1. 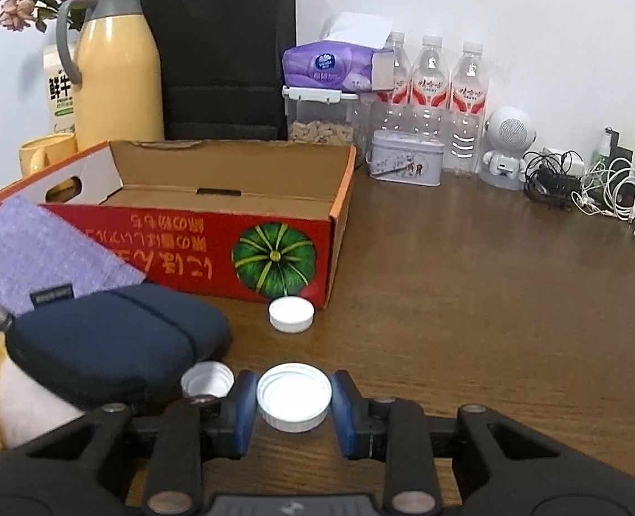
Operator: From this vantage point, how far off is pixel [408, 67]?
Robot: 601 millimeters.
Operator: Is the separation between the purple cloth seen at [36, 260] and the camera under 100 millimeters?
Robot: No.
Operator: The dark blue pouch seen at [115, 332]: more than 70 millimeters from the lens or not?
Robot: Yes.
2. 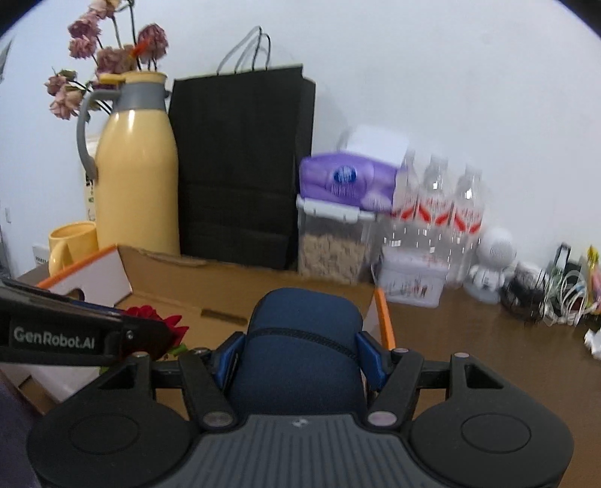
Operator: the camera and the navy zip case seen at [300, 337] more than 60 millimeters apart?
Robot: Yes.
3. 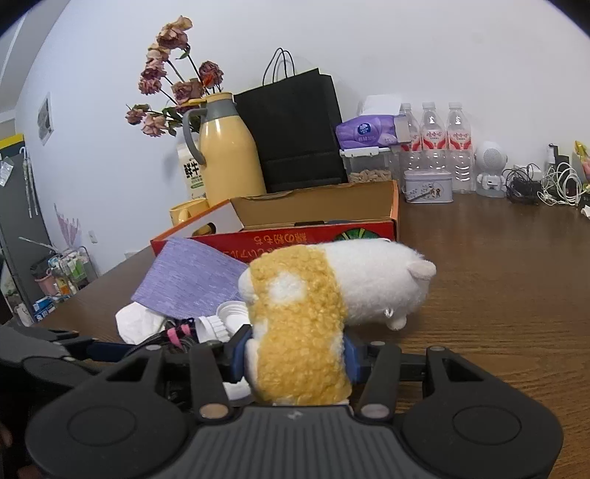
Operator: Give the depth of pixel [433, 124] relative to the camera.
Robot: 525 millimeters.
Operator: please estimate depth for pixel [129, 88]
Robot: 819 millimeters.
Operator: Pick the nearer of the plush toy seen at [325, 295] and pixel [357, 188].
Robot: The plush toy seen at [325, 295].
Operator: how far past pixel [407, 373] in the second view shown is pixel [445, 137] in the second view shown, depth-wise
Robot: 329 millimeters.
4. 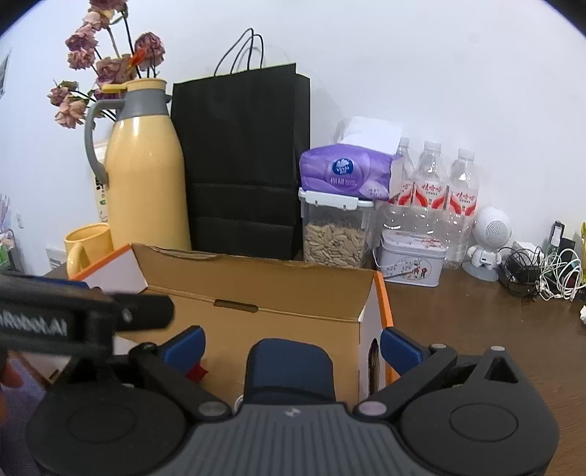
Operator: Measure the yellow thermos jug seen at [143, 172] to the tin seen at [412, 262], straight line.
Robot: 417 millimeters.
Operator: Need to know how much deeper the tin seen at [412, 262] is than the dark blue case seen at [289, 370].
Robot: 188 millimeters.
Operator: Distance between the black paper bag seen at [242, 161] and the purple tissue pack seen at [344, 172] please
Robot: 172 millimeters.
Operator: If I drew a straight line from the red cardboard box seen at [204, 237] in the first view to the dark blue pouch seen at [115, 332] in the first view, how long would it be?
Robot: 134 millimeters.
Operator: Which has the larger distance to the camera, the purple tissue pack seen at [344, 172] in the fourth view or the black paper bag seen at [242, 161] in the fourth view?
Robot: The black paper bag.
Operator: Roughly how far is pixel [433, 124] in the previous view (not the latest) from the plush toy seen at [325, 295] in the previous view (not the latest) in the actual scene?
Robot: 616 millimeters.
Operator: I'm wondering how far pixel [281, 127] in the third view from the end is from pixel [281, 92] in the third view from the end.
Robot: 55 millimeters.
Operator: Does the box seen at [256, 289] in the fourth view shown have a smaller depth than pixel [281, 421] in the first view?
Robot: No.
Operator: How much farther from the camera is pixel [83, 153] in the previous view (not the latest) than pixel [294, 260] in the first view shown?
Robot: 820 millimeters.
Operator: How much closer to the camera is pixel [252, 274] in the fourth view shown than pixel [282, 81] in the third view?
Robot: 231 millimeters.
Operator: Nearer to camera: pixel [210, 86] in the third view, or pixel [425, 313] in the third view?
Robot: Pixel [425, 313] in the third view.
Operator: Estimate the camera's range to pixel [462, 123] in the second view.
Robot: 388 millimeters.
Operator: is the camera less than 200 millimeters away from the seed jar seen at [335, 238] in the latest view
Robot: No.
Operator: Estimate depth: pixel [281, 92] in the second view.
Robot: 342 millimeters.
